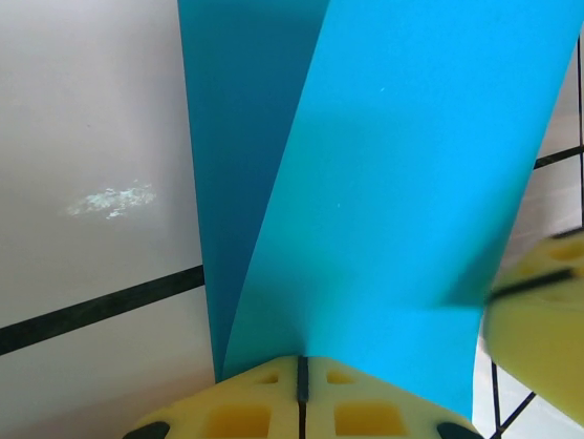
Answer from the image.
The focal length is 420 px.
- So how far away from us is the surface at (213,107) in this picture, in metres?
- 0.080 metres
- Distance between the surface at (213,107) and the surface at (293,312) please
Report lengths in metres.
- 0.045 metres
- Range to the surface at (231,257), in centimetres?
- 8.3 centimetres
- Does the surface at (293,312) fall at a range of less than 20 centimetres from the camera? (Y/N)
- Y
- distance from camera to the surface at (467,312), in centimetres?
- 13.0 centimetres
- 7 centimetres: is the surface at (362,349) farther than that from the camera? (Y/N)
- Y
